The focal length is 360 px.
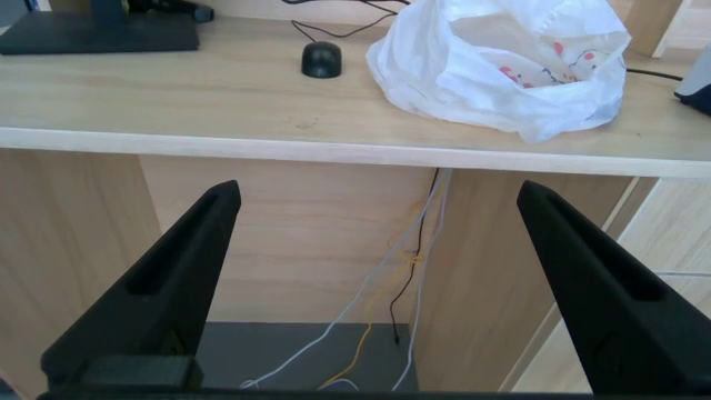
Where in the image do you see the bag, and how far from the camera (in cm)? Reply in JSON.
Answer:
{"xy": [500, 56], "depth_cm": 45.1}

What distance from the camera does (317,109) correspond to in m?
0.364

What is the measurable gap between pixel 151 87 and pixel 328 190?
1.692 ft

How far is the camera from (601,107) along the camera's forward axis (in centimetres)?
34.8

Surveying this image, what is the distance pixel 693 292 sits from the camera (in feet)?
1.375

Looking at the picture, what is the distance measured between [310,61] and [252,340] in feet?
3.083

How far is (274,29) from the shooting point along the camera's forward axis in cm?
57.8

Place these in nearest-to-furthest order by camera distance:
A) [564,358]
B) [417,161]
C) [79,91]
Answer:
[417,161] < [79,91] < [564,358]

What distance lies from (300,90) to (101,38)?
0.290 meters

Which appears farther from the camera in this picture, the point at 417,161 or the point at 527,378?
the point at 527,378

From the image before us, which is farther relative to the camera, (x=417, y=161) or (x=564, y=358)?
(x=564, y=358)

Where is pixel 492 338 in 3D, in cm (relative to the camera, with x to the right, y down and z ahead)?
(25.1, 23.1, 62.5)

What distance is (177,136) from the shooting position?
31.7 centimetres

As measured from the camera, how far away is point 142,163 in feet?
2.680

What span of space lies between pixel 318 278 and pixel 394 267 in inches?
8.98

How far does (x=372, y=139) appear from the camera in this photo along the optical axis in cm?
32.0

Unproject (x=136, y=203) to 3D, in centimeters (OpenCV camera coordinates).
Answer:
(-47.1, -0.5, 80.0)

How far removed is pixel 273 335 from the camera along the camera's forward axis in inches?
44.62
